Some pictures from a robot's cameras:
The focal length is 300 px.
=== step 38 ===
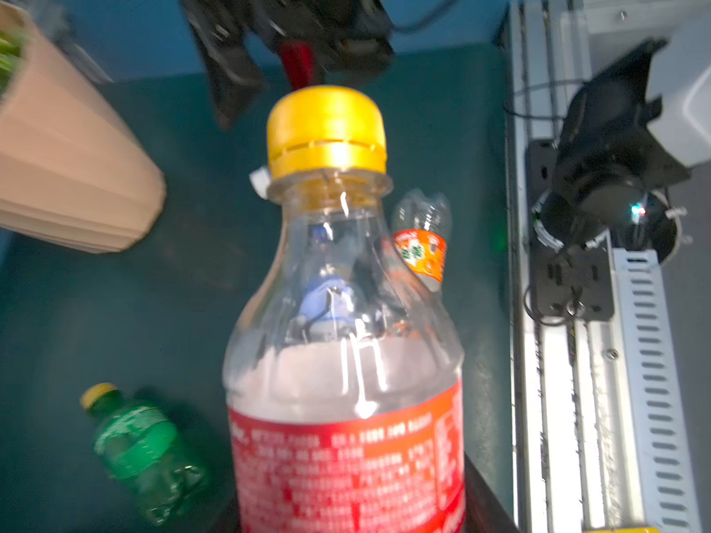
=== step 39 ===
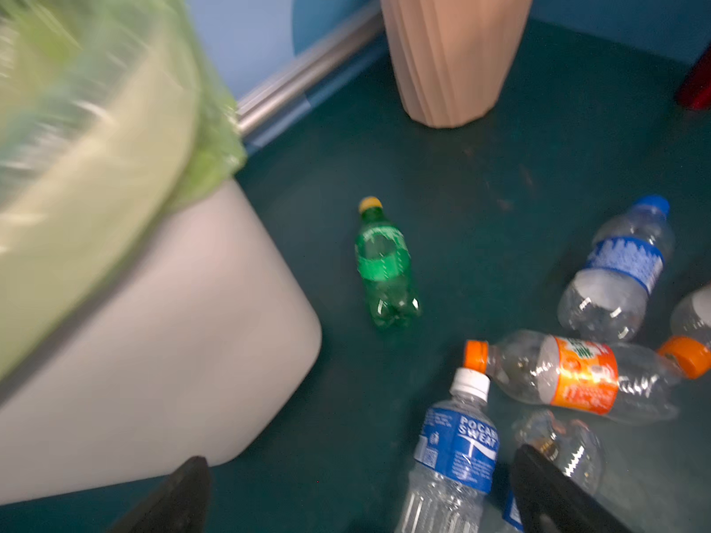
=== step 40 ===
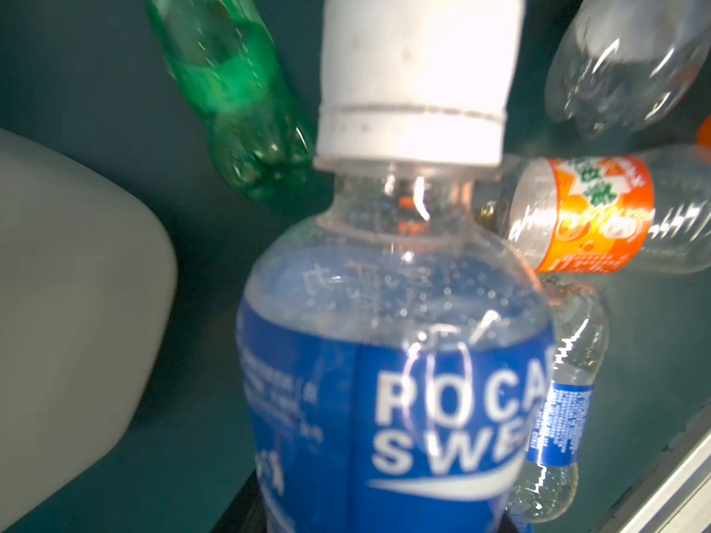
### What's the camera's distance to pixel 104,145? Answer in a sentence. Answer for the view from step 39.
The picture puts pixel 104,145 at a depth of 8.2cm.

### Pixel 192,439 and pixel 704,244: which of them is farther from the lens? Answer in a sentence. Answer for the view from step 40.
In terms of distance to the camera, between pixel 192,439 and pixel 704,244 the larger belongs to pixel 192,439.

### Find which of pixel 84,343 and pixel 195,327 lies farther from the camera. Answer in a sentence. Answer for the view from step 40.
Between pixel 84,343 and pixel 195,327, the one lying at greater depth is pixel 195,327.

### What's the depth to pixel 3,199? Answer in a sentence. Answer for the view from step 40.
Pixel 3,199 appears at a camera distance of 11.6cm.

